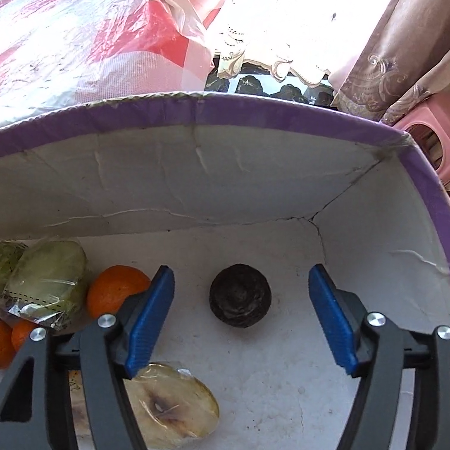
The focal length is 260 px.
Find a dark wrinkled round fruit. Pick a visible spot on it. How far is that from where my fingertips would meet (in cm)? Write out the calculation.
Where the fingertips would meet: pixel (244, 276), depth ~ 12.9 cm
Dark wrinkled round fruit: pixel (239, 293), depth ~ 14.9 cm
Forward = object depth - fingertip depth = 14.9 - 12.9 = 2.0 cm
Right of the fingertips ~ -0.2 cm
Down from the fingertips ~ 1.6 cm
Straight-line distance = sqrt(forward**2 + right**2 + down**2) = sqrt(2.0**2 + (-0.2)**2 + 1.6**2) = 2.6 cm
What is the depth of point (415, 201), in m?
0.11
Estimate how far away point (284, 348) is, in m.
0.16
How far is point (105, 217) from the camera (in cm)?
14.8
